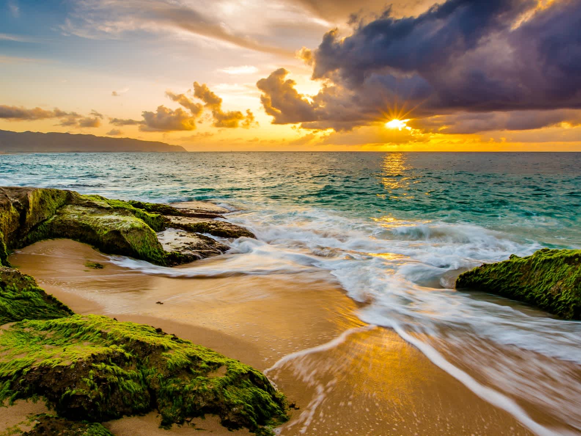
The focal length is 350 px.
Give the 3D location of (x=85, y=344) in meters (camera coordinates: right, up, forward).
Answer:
(-1.42, -0.88, 2.35)

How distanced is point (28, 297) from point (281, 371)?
2.43 meters

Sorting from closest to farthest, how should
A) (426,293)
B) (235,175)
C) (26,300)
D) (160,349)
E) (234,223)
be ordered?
(160,349) < (26,300) < (426,293) < (234,223) < (235,175)

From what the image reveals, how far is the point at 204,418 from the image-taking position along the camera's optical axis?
214 cm

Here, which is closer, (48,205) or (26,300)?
(26,300)

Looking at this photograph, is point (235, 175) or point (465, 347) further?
point (235, 175)

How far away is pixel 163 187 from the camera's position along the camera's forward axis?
23.1 meters

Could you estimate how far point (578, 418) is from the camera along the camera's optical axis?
307cm

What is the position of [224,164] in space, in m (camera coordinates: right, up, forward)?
(-12.92, 10.34, 67.26)

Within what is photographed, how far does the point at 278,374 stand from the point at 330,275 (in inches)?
146

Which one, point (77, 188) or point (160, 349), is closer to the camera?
point (160, 349)

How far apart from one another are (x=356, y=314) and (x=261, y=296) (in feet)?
4.49

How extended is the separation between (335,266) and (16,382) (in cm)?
589

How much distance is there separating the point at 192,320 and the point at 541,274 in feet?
16.6

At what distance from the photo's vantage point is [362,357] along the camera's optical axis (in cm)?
347

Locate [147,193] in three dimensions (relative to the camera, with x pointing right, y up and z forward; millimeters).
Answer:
(-8100, 1368, 19391)

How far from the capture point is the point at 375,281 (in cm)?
639

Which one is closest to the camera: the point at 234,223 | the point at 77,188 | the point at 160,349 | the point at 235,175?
the point at 160,349

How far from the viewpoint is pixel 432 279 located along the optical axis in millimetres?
6893

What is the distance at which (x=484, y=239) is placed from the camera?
36.5 ft

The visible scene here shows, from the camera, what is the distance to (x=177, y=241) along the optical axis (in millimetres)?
7599

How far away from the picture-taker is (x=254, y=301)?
4.83m

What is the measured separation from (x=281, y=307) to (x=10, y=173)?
34.3 metres
